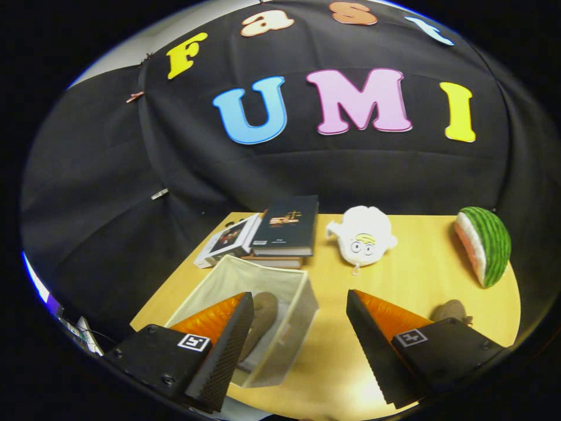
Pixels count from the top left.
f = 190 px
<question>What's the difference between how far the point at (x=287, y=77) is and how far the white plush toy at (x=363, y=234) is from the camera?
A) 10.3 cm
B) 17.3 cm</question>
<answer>A)</answer>
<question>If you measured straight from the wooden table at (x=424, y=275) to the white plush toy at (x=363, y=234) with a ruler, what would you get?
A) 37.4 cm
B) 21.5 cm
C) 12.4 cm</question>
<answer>B)</answer>
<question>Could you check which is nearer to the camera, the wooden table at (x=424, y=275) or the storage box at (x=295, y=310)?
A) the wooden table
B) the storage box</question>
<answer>B)</answer>
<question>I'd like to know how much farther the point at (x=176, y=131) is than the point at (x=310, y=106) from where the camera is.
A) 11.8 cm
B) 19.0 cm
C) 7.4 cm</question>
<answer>B)</answer>
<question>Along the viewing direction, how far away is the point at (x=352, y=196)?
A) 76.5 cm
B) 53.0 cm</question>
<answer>A)</answer>
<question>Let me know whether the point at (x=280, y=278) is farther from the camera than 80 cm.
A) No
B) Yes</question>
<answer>A)</answer>
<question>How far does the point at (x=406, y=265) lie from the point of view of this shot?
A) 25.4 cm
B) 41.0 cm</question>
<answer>B)</answer>
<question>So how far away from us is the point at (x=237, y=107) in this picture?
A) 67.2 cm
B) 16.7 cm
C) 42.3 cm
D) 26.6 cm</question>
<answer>A)</answer>
